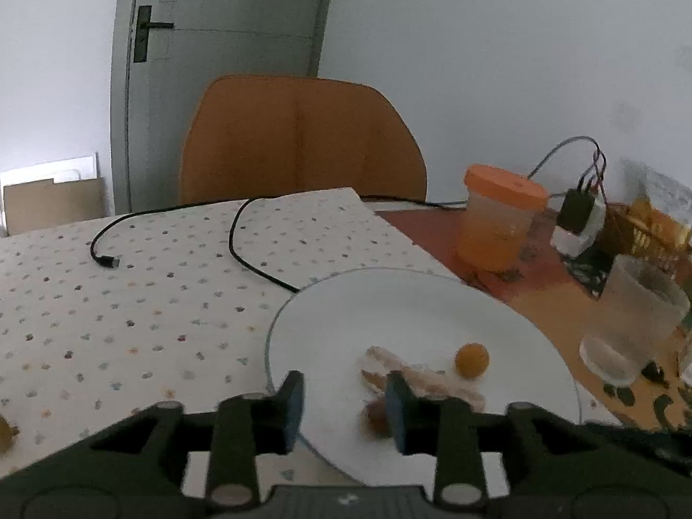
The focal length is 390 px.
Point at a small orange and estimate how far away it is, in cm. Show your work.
Position in the image: (472, 357)
Endpoints: (459, 373), (485, 347)
Apparent size = sqrt((485 - 459)**2 + (373 - 347)**2) = 37 px
Actual size ~ 2.6 cm
Depth = focal length * actual size / apparent size = 390 * 2.6 / 37 = 27.4 cm
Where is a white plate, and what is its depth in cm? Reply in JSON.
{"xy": [423, 317], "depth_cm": 30.6}
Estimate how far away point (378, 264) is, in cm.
40.1
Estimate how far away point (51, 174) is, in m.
1.164
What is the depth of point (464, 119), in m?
0.970
